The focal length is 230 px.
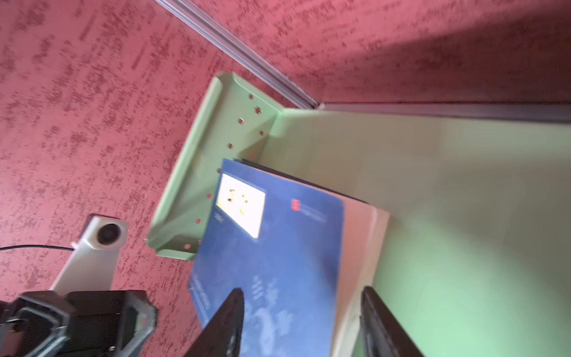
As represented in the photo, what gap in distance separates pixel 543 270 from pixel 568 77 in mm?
328

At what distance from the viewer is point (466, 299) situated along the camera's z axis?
0.107m

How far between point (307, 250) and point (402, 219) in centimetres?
7.0

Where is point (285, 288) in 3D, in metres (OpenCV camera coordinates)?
(0.000, 0.049, 0.115)

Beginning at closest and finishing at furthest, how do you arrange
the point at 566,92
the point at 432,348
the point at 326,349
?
1. the point at 326,349
2. the point at 432,348
3. the point at 566,92

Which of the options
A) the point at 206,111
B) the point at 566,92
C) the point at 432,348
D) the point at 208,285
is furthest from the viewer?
the point at 566,92

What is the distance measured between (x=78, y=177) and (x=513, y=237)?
669mm

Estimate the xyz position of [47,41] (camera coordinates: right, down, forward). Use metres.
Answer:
(-0.432, -0.234, 0.440)

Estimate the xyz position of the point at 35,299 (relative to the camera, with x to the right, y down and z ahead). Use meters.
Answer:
(-0.203, 0.092, 0.206)

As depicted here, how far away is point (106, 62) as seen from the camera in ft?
1.601

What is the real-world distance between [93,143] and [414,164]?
0.606m

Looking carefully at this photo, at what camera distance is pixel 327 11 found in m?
0.341

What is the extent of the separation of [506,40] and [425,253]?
28.8cm

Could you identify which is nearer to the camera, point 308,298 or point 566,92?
point 308,298

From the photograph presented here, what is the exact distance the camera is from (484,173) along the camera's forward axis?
0.370ft

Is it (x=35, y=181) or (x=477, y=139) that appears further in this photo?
(x=35, y=181)

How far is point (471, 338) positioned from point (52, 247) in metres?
0.687

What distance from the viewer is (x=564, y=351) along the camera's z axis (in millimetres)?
82

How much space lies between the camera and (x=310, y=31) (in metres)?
0.406

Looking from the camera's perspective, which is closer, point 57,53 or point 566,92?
point 566,92

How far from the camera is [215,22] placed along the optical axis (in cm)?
54.3

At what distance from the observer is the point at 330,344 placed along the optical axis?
3.60 inches

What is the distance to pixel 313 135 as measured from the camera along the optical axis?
229 mm
